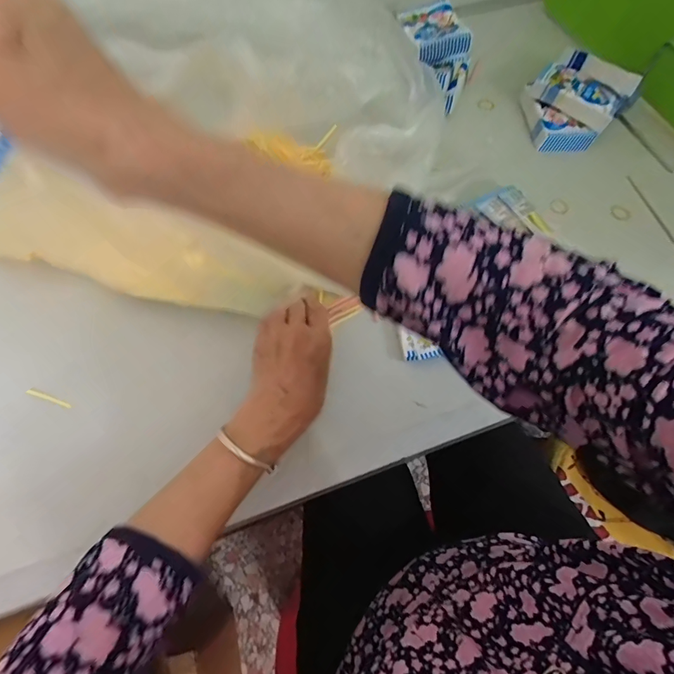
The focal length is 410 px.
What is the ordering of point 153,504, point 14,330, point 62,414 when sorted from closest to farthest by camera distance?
point 153,504 → point 62,414 → point 14,330

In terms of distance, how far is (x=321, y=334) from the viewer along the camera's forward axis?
0.35m

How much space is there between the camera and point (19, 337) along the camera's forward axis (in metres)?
0.41

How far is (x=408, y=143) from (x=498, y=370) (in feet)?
1.00

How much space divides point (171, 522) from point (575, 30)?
2.673 ft

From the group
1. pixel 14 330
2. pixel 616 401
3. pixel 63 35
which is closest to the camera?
pixel 63 35

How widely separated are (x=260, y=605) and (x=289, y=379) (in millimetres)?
645

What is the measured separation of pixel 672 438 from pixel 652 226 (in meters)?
0.43

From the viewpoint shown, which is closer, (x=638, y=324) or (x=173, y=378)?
(x=638, y=324)

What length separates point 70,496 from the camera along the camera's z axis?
34.3 cm

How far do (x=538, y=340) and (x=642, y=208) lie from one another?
16.66 inches

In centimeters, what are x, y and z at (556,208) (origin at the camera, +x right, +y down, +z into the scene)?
(26.3, -15.5, 49.2)

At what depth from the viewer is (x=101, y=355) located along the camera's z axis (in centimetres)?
41.3

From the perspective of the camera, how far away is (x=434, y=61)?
1.701ft

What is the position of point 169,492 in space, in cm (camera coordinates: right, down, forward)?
(-10.9, 10.1, 26.5)

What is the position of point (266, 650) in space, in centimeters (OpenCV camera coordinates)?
(-12.6, 55.8, 72.9)

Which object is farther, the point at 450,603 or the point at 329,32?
the point at 329,32

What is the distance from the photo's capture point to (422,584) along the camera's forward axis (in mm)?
382

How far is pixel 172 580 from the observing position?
0.23 metres

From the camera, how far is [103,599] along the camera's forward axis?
21.5 cm

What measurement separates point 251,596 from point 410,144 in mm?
803

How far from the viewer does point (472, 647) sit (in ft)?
0.89
